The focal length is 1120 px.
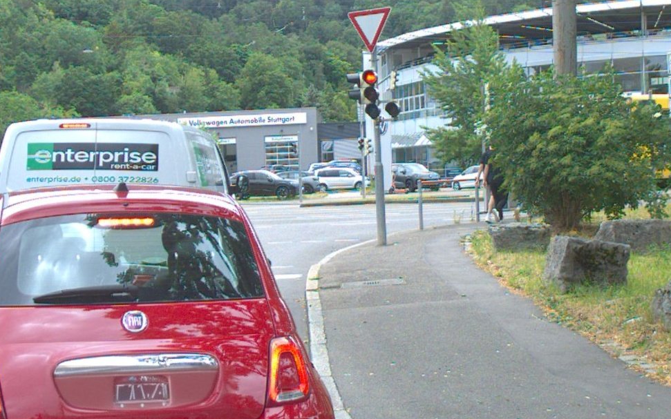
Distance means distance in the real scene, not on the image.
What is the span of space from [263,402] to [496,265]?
10741 millimetres

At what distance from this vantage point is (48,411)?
391cm

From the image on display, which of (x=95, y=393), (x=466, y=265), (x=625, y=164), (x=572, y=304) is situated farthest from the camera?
(x=625, y=164)

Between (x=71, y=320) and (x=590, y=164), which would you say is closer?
(x=71, y=320)

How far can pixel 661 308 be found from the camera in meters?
9.51

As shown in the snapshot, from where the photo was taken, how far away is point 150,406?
4043 millimetres

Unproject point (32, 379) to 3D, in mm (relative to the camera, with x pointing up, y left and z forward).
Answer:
(-575, 1071, 3921)

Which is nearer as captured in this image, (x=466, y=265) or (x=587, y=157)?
(x=466, y=265)

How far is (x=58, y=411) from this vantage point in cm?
392

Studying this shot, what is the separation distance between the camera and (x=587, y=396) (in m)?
7.26

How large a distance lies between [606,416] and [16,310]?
12.6ft

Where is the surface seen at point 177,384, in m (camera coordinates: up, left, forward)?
(-0.61, 0.58, 4.09)

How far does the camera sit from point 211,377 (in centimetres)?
407

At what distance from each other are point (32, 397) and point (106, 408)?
26 cm

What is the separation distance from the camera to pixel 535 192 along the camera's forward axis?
1862 centimetres

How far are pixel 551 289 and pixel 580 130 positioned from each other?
7.32 meters

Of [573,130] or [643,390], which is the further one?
[573,130]

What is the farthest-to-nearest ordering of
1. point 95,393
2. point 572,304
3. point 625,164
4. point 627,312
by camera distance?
point 625,164 → point 572,304 → point 627,312 → point 95,393

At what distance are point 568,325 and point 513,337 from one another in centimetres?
70

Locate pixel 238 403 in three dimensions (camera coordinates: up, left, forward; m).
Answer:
(-0.68, 0.36, 4.09)

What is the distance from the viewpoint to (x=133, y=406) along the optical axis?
4.01m

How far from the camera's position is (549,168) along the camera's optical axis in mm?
17775

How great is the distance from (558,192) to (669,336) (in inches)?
385
